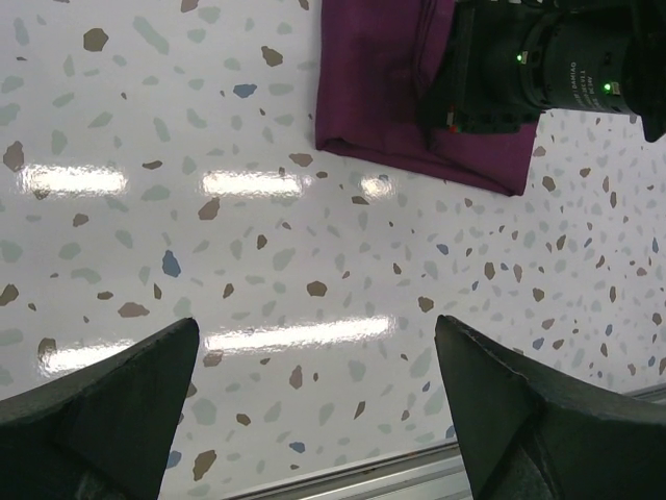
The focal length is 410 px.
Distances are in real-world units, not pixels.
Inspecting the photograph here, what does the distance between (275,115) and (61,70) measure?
0.154 m

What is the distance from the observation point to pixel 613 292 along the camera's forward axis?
0.510 meters

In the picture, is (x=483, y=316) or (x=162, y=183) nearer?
(x=162, y=183)

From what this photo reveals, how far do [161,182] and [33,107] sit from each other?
0.095 metres

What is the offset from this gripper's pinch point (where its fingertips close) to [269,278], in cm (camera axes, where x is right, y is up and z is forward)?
(-5.2, 0.3, 19.7)

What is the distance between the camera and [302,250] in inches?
13.99

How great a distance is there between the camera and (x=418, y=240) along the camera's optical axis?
0.399 m

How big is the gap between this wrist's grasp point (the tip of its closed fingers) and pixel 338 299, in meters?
0.222

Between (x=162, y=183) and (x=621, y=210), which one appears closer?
(x=162, y=183)

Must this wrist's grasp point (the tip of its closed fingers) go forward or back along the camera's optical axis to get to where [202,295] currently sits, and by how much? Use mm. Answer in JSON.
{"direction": "forward", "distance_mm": 177}

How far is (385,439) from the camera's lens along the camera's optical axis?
39.2cm

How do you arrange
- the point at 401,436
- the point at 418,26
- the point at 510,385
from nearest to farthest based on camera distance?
1. the point at 510,385
2. the point at 418,26
3. the point at 401,436

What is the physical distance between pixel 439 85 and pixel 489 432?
301 millimetres

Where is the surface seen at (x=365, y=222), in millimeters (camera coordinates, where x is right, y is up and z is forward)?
(24, 29, 377)

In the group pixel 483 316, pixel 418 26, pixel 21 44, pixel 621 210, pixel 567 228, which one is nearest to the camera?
pixel 21 44

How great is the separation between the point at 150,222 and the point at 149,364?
23.0 centimetres

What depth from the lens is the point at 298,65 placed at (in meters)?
0.348

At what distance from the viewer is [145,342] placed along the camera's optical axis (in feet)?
0.373

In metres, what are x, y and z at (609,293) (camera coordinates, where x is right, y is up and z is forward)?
(0.340, -0.050, 0.507)

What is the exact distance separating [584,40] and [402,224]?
0.213 m

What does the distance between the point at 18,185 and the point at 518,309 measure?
1.540 ft

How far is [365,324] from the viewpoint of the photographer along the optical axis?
381mm

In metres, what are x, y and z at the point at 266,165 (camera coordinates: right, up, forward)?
(-0.061, 0.074, 0.341)

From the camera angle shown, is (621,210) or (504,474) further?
(621,210)

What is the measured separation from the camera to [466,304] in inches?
16.67

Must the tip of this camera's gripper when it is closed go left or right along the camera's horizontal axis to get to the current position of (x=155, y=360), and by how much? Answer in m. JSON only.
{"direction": "left", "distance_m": 0.042}

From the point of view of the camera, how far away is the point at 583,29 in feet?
0.682
